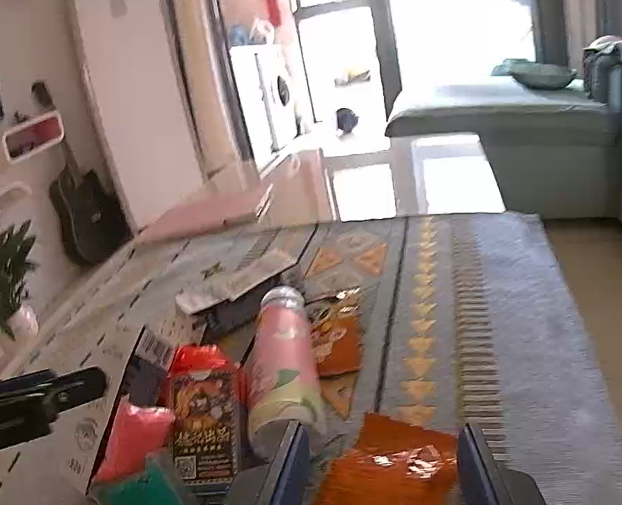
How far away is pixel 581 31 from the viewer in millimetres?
1808

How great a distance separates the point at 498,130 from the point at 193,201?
2.835 feet

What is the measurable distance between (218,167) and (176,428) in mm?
2349

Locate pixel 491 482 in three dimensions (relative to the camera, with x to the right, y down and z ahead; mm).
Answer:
(37, 48, 75)

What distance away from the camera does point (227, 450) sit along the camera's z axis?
0.257 m

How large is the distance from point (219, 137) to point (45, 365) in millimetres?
2133

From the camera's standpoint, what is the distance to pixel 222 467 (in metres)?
0.250

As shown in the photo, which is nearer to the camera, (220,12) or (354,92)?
(220,12)

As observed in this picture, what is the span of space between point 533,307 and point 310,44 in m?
3.709

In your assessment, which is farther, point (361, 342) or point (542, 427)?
point (361, 342)

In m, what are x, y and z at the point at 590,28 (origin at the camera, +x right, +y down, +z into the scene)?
(1.399, -1.316, 1.744)

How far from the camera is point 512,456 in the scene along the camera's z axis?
0.734 feet

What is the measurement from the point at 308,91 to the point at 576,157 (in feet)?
9.692

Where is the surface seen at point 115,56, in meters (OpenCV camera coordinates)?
(-1.028, -1.038, 1.891)

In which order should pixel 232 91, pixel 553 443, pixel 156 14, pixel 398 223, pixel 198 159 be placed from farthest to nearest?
pixel 232 91 → pixel 198 159 → pixel 156 14 → pixel 398 223 → pixel 553 443

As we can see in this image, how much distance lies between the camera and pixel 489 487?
7.4cm

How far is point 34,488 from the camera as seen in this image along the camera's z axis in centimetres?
29.0

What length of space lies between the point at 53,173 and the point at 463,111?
1.893m

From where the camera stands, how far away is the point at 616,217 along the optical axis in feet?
3.828

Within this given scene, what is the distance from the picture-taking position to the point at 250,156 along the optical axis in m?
2.754

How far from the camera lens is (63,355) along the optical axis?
491 mm

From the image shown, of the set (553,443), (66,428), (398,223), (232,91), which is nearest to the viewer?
(553,443)

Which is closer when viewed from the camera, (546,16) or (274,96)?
(546,16)
